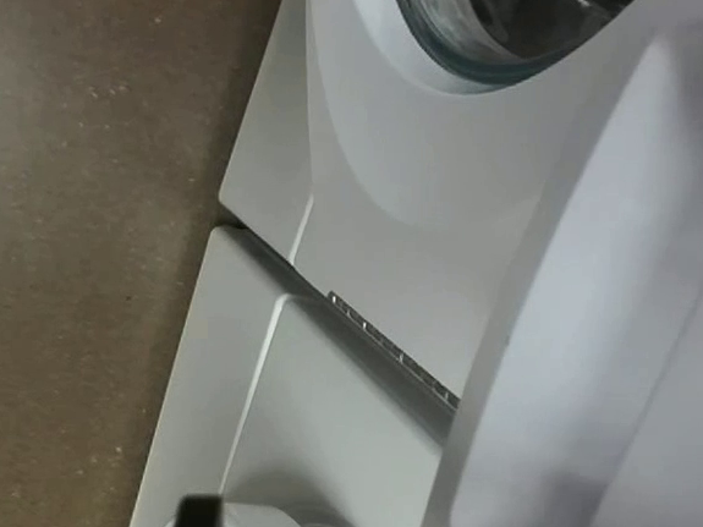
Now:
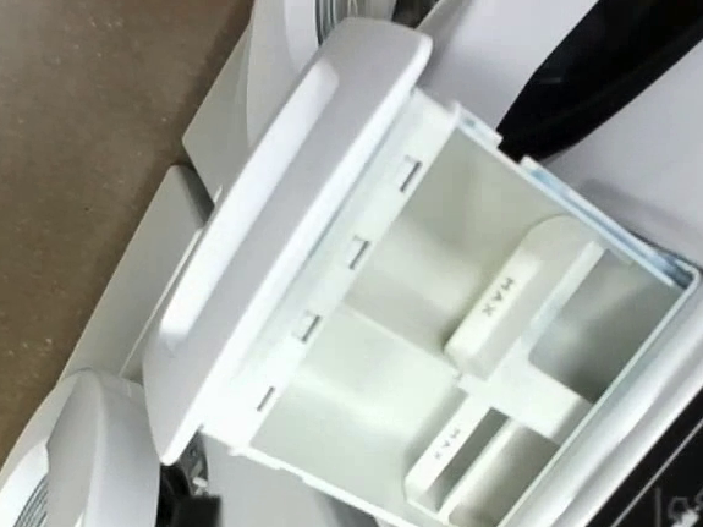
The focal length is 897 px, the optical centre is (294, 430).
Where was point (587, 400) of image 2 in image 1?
out of view
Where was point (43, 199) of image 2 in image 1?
[80, 299]
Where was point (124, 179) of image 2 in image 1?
[162, 255]
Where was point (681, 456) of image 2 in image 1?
out of view
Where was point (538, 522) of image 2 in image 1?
out of view
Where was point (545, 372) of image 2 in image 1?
out of view
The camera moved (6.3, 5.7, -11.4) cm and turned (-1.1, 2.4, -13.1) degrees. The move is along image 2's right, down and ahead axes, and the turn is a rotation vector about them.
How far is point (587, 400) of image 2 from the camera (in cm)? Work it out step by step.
In image 1: out of view, so can't triangulate
Depth ≈ 30.0 cm
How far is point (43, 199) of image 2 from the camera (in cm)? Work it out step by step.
In image 1: (80, 299)
Lens distortion: small
Corrected for the turn = (80, 299) rotated by (1.1, -2.4, 13.1) degrees = (77, 230)
Disparity in x = 77 - 43 = 34 px
Pixels from centre = 77 - 294 = -217 px
Depth = (focal length * move right - pixels from centre * move ahead) / disparity = (897 * 6.3 - (-217) * (-11.4)) / 34 = (5651.1 - 2473.8) / 34 = 3177.3 / 34 = 93.5 cm
